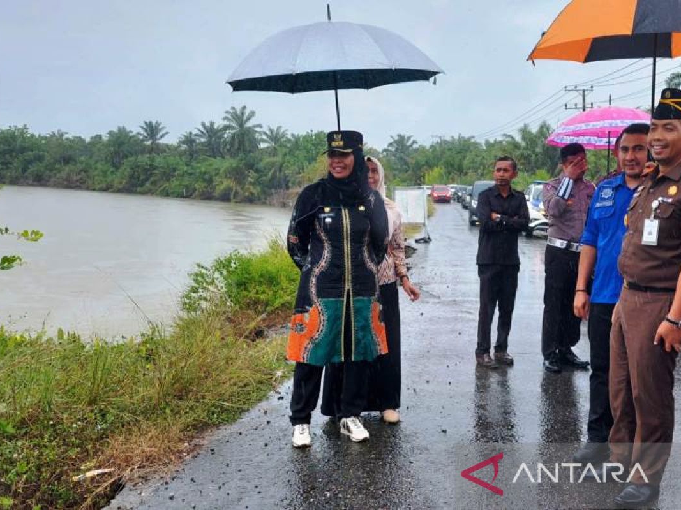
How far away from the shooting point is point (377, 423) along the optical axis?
13.9 feet

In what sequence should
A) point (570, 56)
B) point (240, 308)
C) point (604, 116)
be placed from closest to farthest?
point (570, 56), point (604, 116), point (240, 308)

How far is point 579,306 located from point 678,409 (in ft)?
4.82

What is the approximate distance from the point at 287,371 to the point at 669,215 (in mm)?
3344

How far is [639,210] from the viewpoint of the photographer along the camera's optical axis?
3.07 meters

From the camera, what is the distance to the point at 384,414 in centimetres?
425

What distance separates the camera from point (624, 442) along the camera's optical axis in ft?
10.5

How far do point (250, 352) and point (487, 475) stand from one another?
257 centimetres

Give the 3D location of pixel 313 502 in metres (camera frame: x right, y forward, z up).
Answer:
(-0.14, 3.17, -1.26)

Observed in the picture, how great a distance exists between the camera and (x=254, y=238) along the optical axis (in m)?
28.3

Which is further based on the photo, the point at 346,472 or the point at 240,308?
the point at 240,308

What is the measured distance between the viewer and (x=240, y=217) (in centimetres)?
4485

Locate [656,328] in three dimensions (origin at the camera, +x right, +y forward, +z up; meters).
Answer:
(1.47, 2.90, -0.34)

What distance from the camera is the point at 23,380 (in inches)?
168

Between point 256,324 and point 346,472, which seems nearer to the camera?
point 346,472

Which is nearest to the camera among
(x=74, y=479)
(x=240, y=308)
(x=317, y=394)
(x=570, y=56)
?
(x=74, y=479)

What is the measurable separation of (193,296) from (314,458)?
195 inches

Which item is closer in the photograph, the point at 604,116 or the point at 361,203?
the point at 361,203

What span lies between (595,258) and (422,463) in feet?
5.10

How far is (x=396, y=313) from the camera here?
428 centimetres

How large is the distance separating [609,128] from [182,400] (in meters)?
5.42

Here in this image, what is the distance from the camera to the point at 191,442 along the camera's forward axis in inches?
154

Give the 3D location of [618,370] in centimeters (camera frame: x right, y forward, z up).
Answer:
(140, 314, -58)
